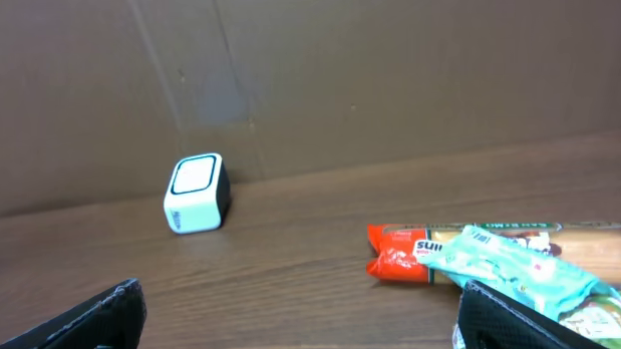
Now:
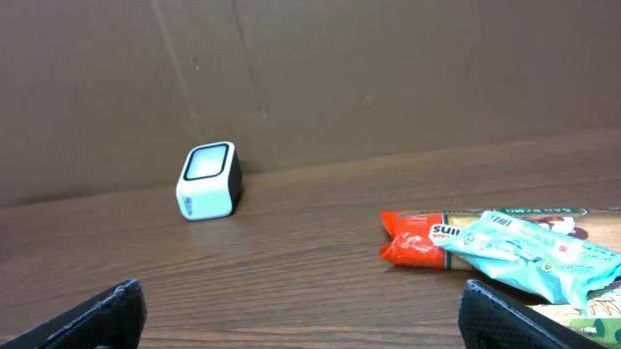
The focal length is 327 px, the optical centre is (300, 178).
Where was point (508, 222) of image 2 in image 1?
[487, 239]
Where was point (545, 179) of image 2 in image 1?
[524, 188]
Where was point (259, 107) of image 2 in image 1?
[245, 118]
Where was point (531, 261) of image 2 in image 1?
[508, 280]
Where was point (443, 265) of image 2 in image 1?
[427, 280]
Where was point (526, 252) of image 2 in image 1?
[503, 271]
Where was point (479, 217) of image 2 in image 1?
[460, 232]
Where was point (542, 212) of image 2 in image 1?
[519, 226]
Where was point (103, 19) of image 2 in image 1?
[84, 30]
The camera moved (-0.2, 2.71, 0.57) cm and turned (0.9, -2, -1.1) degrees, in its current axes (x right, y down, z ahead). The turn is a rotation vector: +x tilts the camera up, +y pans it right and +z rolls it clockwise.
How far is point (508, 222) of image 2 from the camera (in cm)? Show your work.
In image 1: (487, 239)
Lens distortion: small
Corrected for the turn = (487, 239) rotated by (-0.9, 2, 1.1) degrees = (502, 249)
Disparity in y = 249 - 222 = 27 px
Pixels from centre = 249 - 178 = 71 px
Depth = (focal length * move down - pixels from centre * move ahead) / disparity = (327 * 2.71 - 71 * 0.57) / 27 = (886.17 - 40.47) / 27 = 845.7 / 27 = 31.3 cm
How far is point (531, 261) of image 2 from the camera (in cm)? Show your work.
In image 1: (508, 280)
Lens distortion: small
Corrected for the turn = (508, 280) rotated by (-0.9, 2, 1.1) degrees = (523, 292)
Disparity in y = 292 - 261 = 31 px
Pixels from centre = 292 - 178 = 114 px
Depth = (focal length * move down - pixels from centre * move ahead) / disparity = (327 * 2.71 - 114 * 0.57) / 31 = (886.17 - 64.98) / 31 = 821.19 / 31 = 26.5 cm
